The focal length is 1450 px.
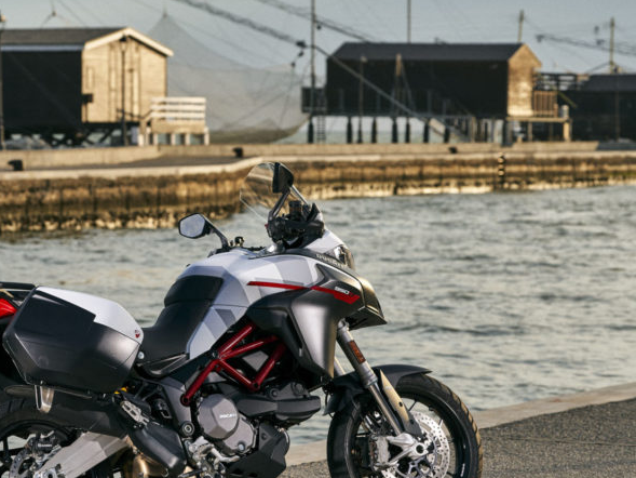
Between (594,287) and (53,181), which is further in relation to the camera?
(53,181)

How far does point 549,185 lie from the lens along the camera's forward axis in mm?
75474

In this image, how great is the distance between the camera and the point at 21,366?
17.8 ft

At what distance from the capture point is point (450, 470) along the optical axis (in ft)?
21.4

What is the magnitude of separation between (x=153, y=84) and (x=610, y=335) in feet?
149

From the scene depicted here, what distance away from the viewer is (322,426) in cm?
1299

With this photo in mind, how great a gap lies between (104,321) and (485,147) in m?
74.0

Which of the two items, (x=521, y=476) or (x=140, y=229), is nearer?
(x=521, y=476)

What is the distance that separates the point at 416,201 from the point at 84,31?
15567mm

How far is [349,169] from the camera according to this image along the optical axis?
63.0 metres

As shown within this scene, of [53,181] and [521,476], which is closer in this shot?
[521,476]

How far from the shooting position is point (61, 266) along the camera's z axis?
32.0m

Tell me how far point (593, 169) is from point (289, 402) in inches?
2923

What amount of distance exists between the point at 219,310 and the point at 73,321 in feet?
2.04

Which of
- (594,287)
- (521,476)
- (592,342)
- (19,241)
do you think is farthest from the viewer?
(19,241)

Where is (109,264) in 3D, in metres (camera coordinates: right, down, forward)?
(-4.68, 0.57, 32.44)

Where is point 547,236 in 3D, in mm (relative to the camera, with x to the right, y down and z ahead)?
(6680, -79, 42626)

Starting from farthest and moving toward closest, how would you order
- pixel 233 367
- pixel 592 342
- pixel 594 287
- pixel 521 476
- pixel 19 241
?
pixel 19 241 > pixel 594 287 > pixel 592 342 > pixel 521 476 > pixel 233 367

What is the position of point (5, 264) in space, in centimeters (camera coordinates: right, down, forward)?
(-694, 57, 3205)

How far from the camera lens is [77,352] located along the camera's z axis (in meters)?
5.50

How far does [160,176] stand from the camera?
45184 mm

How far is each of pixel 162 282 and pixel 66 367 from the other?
23412 millimetres

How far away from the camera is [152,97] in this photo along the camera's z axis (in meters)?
62.9
